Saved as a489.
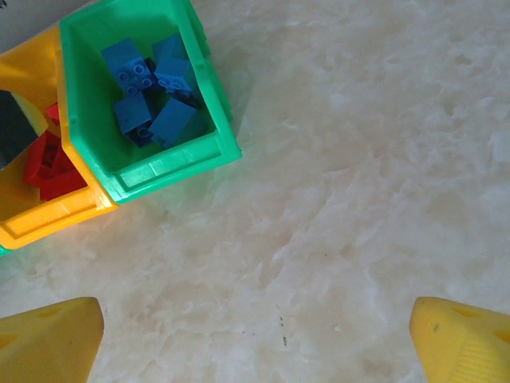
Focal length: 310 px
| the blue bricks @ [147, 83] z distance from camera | 30 cm. |
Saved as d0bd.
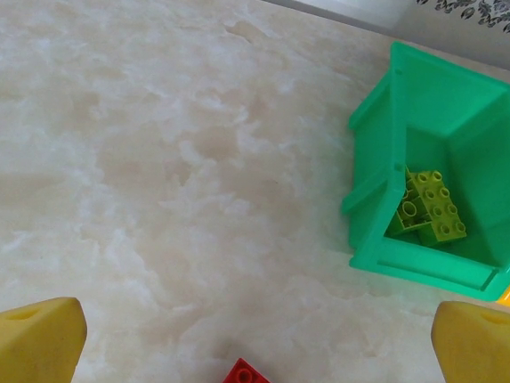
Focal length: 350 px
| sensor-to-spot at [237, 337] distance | 24 cm. |
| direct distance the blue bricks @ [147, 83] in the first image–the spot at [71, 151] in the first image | 10 cm. |
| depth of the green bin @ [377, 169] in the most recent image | 26 cm. |
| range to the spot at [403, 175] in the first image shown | 25 cm. |
